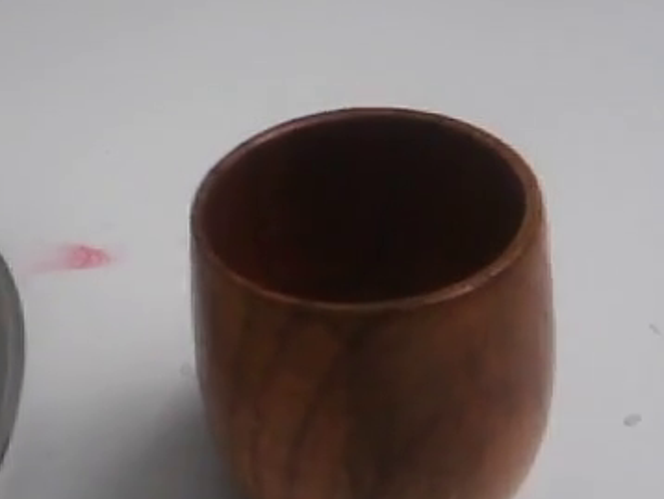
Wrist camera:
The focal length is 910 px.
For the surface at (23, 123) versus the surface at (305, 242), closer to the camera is the surface at (305, 242).
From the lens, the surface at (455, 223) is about 20.2 centimeters away.
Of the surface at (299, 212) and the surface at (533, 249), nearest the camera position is the surface at (533, 249).
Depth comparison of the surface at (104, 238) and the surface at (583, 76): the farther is the surface at (583, 76).
